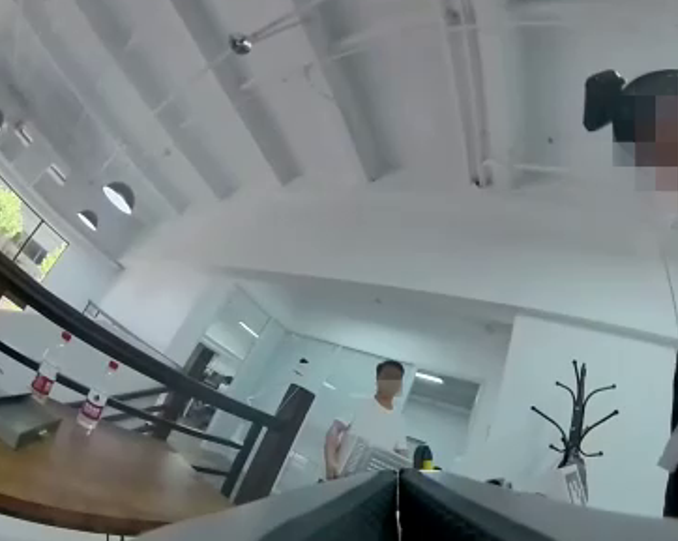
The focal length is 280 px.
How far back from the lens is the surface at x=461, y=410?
312 centimetres or so.
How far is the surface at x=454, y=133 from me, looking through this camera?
The camera is 238 centimetres from the surface at x=454, y=133.
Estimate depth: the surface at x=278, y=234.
Approximately 326 centimetres.
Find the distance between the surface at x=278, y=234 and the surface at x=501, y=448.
Somewhere around 294 centimetres.
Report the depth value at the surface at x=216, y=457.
Approximately 347 centimetres.
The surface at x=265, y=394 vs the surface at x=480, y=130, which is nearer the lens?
The surface at x=480, y=130, I think.
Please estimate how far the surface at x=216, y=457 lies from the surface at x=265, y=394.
roughly 121 centimetres
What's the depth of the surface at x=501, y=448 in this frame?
107 centimetres or so.
